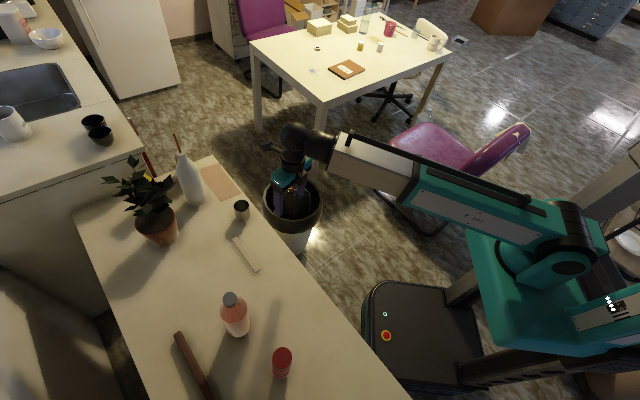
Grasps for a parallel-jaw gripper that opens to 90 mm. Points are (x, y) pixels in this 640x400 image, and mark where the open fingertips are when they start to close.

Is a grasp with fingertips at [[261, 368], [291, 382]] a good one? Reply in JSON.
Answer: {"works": false, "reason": "slips"}

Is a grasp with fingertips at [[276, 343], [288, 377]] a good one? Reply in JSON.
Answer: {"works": true}

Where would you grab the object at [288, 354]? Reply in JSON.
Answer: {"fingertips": [[268, 358], [294, 361]]}

